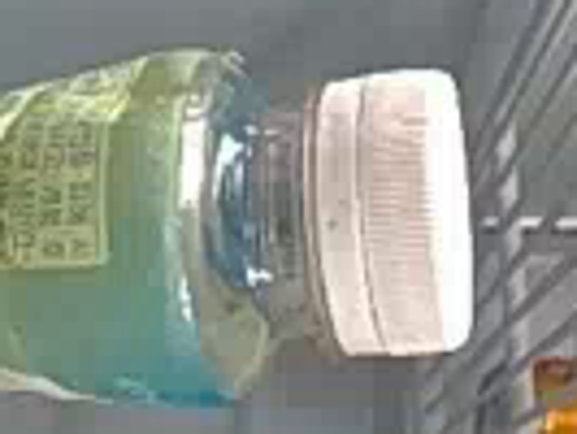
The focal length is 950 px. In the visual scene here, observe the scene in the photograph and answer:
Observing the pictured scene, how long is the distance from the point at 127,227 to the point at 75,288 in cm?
1.2

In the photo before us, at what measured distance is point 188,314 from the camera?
0.123m

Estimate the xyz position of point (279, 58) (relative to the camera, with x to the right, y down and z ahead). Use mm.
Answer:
(-4, -59, 353)

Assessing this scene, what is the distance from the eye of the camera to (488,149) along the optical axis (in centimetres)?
35.9

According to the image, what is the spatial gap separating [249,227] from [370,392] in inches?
15.58

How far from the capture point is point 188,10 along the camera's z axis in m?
0.325

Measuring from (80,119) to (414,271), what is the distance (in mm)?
51

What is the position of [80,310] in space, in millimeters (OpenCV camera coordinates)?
(-29, 13, 128)

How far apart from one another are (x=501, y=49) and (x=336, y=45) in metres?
0.059

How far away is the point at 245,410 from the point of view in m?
0.504

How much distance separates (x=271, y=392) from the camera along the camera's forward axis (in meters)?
0.507

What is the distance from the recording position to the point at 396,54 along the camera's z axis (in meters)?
0.352

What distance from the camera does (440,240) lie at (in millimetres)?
121

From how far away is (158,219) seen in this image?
0.122 metres

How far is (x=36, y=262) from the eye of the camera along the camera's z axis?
0.422 ft

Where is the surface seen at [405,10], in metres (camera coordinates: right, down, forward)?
(0.039, -0.070, 0.326)

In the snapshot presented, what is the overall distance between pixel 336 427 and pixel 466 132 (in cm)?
18.4
